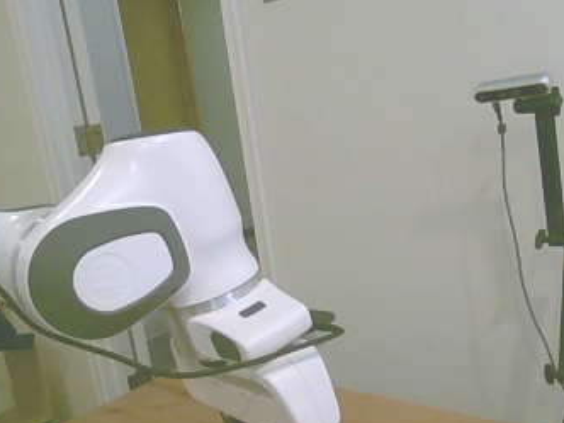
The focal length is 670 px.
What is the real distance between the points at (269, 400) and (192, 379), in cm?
13.5
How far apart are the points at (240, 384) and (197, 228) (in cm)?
13.9
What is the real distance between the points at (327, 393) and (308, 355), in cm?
3.2
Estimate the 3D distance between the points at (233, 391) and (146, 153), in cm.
21.0
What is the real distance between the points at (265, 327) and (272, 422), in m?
0.087
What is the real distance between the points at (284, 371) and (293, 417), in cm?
3.5
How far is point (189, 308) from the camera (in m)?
0.513
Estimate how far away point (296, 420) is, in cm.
49.2
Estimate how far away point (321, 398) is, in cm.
50.2
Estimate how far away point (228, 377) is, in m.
0.568
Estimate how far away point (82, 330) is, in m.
0.453
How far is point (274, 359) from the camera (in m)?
0.494
